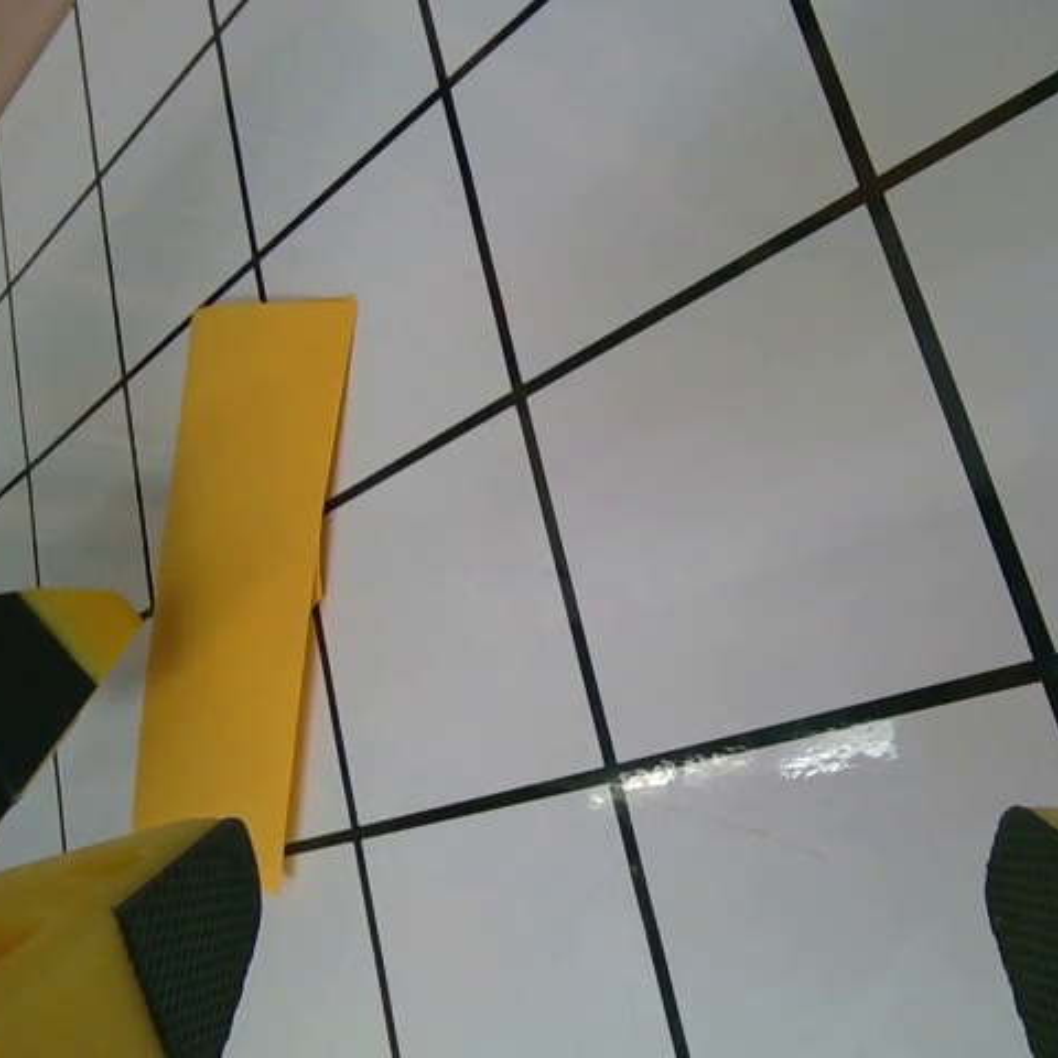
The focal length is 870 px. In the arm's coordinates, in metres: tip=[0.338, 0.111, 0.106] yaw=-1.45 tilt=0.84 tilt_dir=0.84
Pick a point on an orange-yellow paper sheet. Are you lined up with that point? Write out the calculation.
Orange-yellow paper sheet: pixel (267, 364)
Where the gripper would land if lowered vertically: (911, 760)
Offset right in the image ≈ -0.209 m
Offset up in the image ≈ 0.123 m
Image right, in the arm's axes = (cos(yaw), sin(yaw)) = (cos(-1.45), sin(-1.45)) = (0.121, -0.993)
Image up, in the arm's axes = (-sin(yaw), cos(yaw)) = (0.993, 0.121)
Move = offset right × image right + offset up × image up = -0.209 × (0.121, -0.993) + 0.123 × (0.993, 0.121) = (0.097, 0.222) m
Goal = tip + move = (0.338, 0.111) + (0.097, 0.222) = (0.435, 0.333) m
Distance to move = √(0.097² + 0.222²) = 0.242 m
Lined up (within 0.02 m)? 0.242 ≥ 0.02, so no
